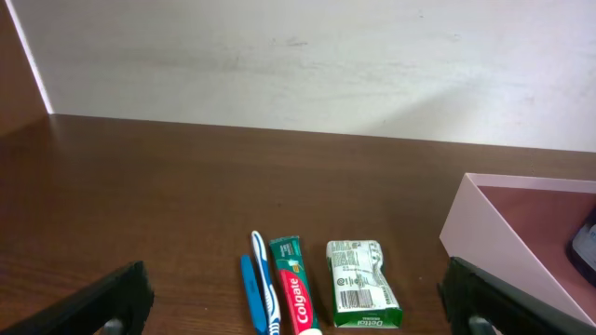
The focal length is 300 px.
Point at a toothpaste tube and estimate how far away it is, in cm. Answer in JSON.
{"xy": [284, 246], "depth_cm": 32.8}
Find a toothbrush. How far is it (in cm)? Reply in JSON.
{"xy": [272, 305], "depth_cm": 26.1}
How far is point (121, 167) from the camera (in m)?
0.47
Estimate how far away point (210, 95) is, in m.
0.61
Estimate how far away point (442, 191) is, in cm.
45.9
